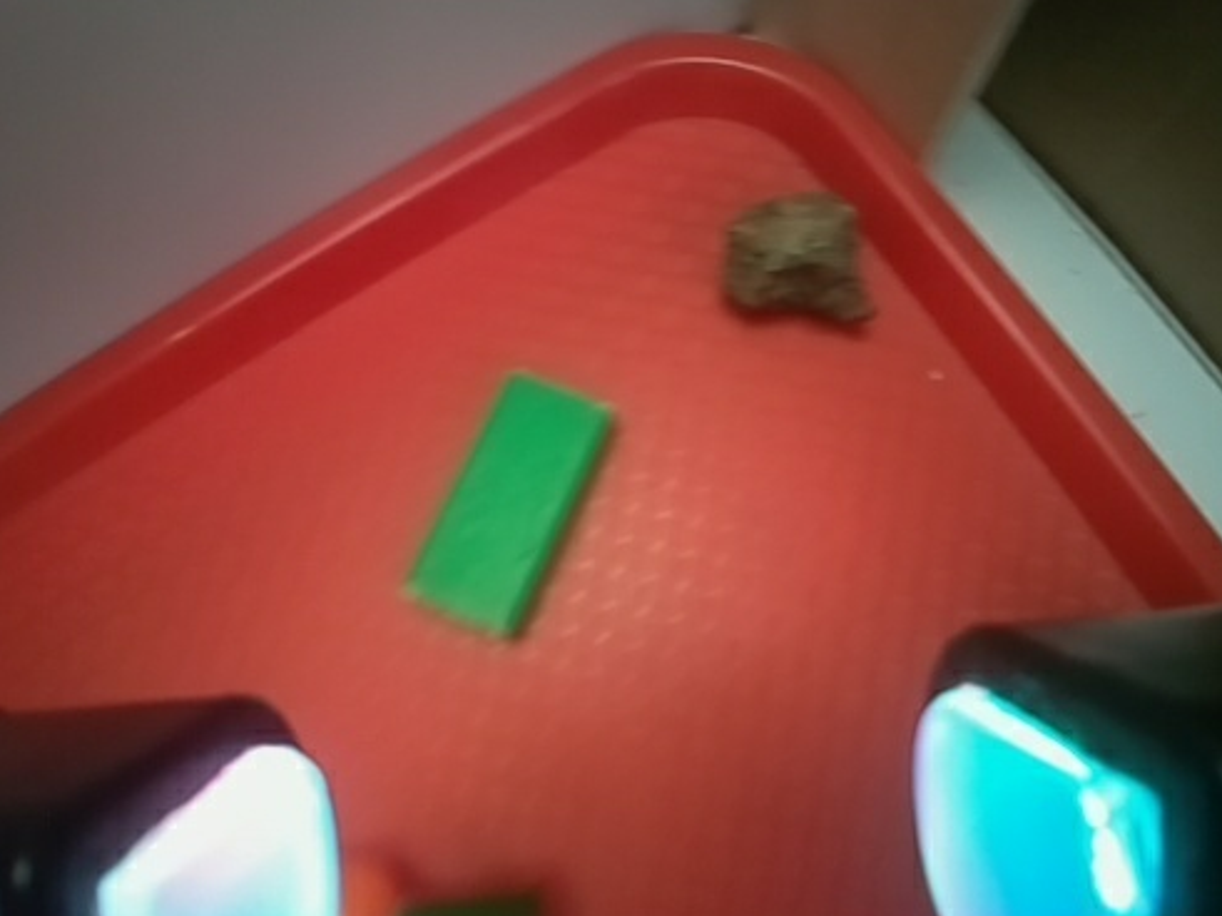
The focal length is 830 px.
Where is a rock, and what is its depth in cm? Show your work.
Location: (795, 262)
Edge pixels: (722, 260), (859, 260)
Apparent size = 859 - 722 = 137 px
Physical size ~ 3.4 cm
Distance from the camera = focal length * physical size / apparent size = 830 * 3.4 / 137 = 20.6 cm
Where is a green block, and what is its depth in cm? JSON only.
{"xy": [508, 504], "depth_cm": 19.9}
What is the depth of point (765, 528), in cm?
20.8
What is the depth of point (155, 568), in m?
0.213
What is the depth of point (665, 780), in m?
0.196
